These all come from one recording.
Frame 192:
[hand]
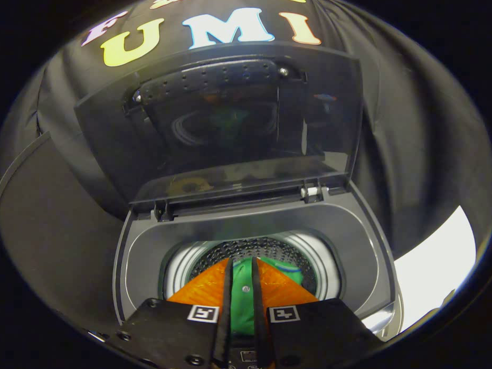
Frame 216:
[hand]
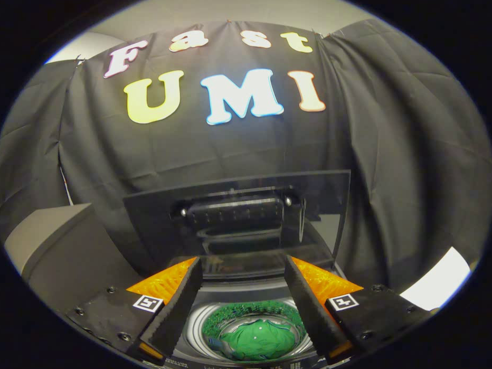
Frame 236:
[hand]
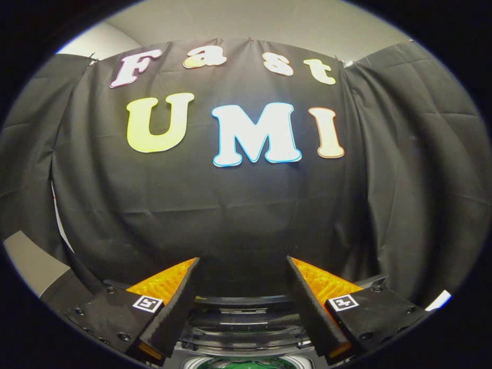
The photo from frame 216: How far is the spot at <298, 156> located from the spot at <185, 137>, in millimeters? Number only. 526
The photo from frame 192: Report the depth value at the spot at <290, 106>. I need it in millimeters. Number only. 154
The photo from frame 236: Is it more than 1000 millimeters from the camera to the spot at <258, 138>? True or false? False.
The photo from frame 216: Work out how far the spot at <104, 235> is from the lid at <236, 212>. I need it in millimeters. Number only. 242
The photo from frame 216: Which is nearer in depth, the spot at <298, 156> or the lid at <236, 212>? lid at <236, 212>
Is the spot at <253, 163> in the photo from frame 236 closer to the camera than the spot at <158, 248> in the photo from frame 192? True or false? False.
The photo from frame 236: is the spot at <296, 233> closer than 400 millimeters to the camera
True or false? False.
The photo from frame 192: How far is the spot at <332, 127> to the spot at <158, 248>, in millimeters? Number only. 294
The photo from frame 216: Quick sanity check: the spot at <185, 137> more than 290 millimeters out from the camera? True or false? True.
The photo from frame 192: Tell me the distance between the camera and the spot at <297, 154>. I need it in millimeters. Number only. 196
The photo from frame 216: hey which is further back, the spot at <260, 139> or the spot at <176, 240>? spot at <260, 139>
